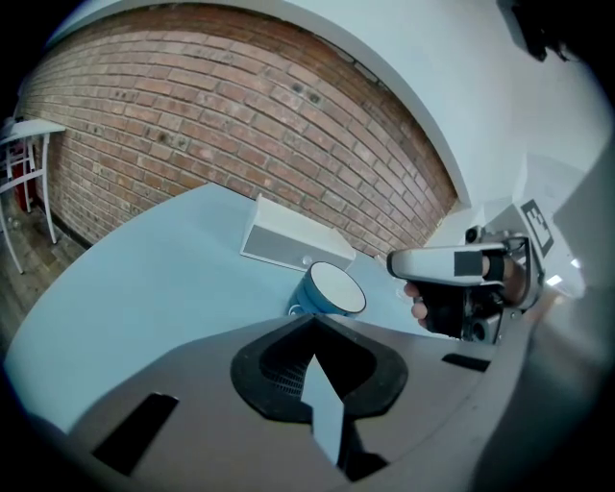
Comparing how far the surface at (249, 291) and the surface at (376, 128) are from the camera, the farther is the surface at (376, 128).
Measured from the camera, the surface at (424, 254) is 9.6 centimeters away.
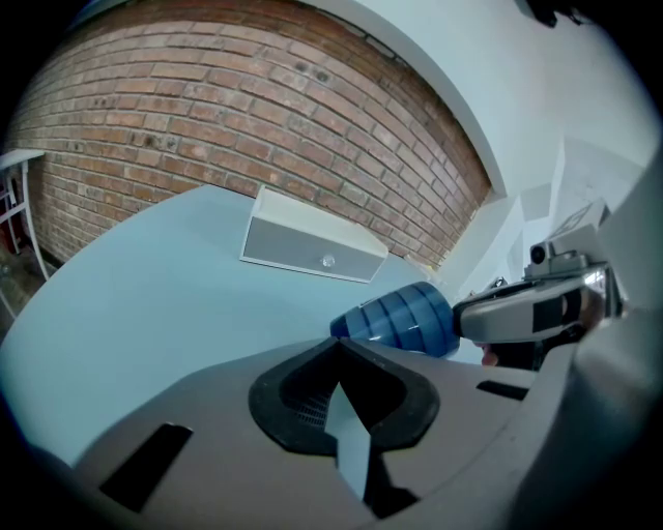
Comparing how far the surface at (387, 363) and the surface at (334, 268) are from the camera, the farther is the surface at (334, 268).
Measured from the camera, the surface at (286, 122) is 34.8 centimeters away.
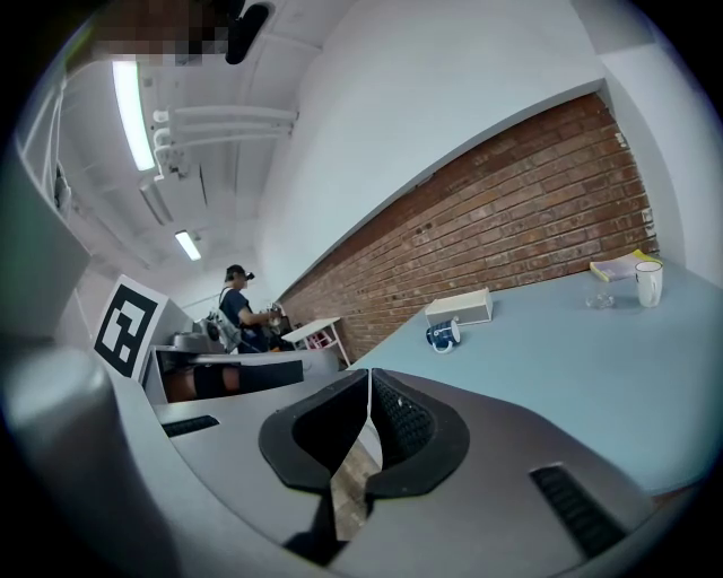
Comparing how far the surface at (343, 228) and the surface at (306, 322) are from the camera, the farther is the surface at (306, 322).
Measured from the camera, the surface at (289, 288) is 286.7 centimeters away.
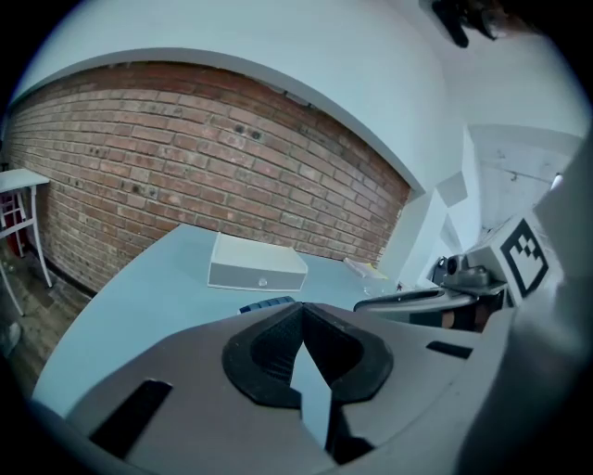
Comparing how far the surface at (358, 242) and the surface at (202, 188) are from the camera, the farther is the surface at (358, 242).
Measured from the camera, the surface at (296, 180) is 59.3 centimeters away.
